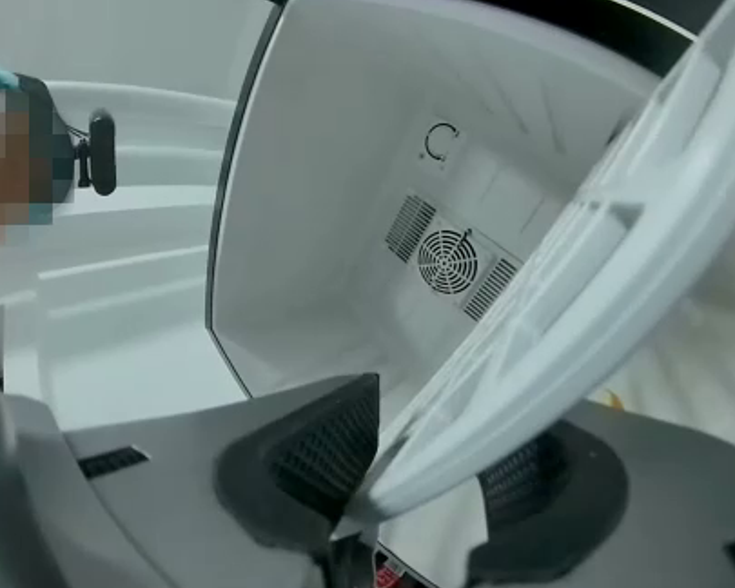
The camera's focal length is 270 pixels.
<question>Is the surface at column 574, row 425 at less than 95 millimeters from the camera?</question>
<answer>Yes.</answer>
<question>how far away is the surface at column 461, row 294 from the surface at column 382, row 68
Answer in mm. Roughly is fine. Answer in a sentence.</question>
<answer>The surface at column 382, row 68 and the surface at column 461, row 294 sit about 273 millimeters from each other.</answer>
<question>How far is the surface at column 382, row 68 from where the picture was taken (mm)? Roughly is fine. Answer in a sentence.</question>
<answer>Looking through the camera, the surface at column 382, row 68 is about 212 millimeters away.</answer>
<question>Is the surface at column 619, row 77 further away from the camera than the surface at column 423, row 156?</question>
<answer>No.</answer>
